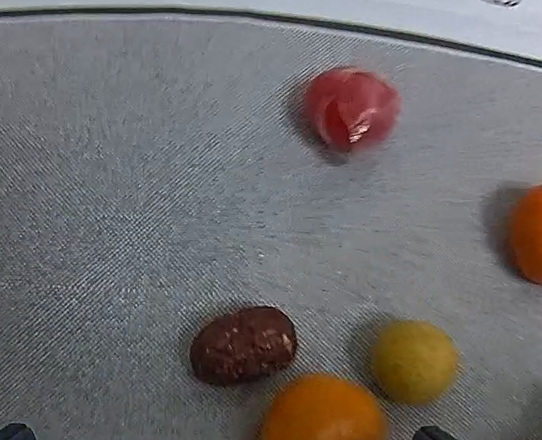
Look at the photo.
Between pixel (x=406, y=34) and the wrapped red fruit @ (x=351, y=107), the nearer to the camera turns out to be the wrapped red fruit @ (x=351, y=107).
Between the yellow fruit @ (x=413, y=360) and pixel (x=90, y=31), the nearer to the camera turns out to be the yellow fruit @ (x=413, y=360).
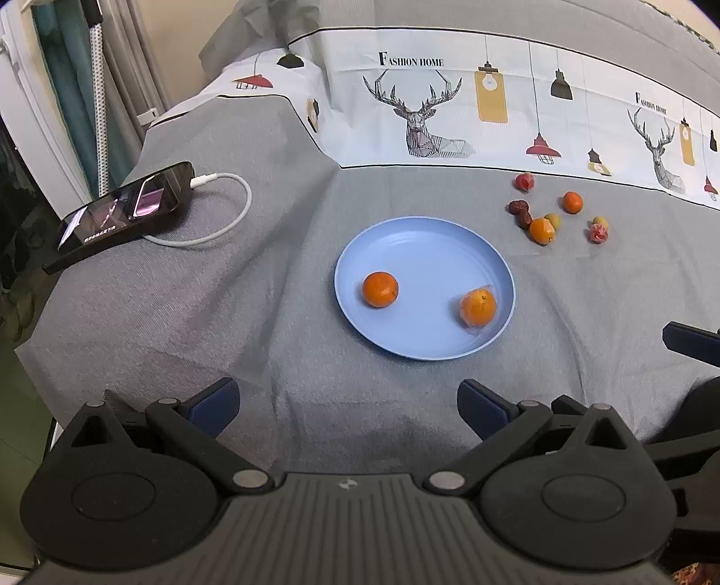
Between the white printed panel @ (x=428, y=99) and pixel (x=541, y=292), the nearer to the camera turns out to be pixel (x=541, y=292).
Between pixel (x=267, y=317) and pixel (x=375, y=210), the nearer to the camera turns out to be pixel (x=267, y=317).
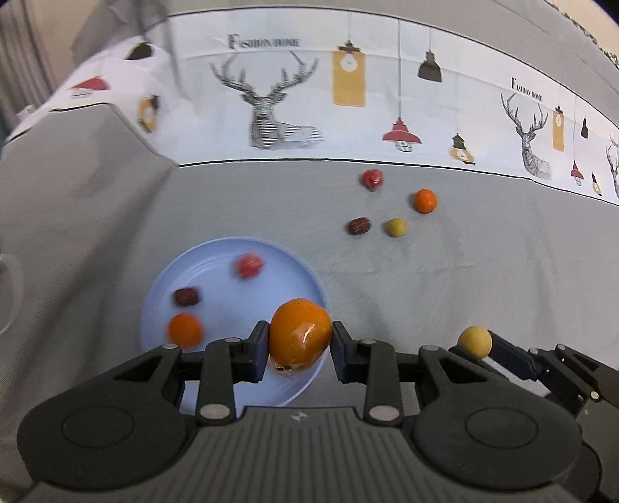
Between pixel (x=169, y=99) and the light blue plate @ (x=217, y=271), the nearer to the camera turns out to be the light blue plate @ (x=217, y=271).
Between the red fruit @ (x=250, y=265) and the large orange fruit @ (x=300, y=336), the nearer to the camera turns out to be the large orange fruit.
